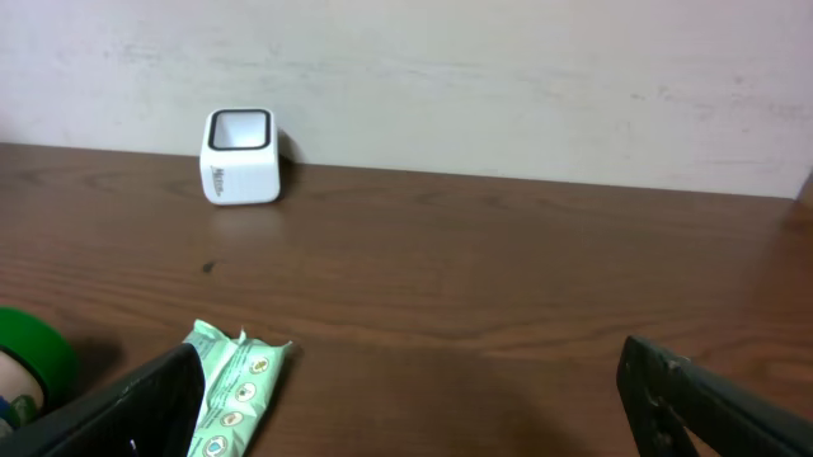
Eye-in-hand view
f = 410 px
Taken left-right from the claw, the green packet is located 10.6 cm left.
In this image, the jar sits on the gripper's left.
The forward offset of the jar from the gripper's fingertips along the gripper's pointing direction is 11.2 cm.
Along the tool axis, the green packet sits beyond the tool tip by 13.4 cm.
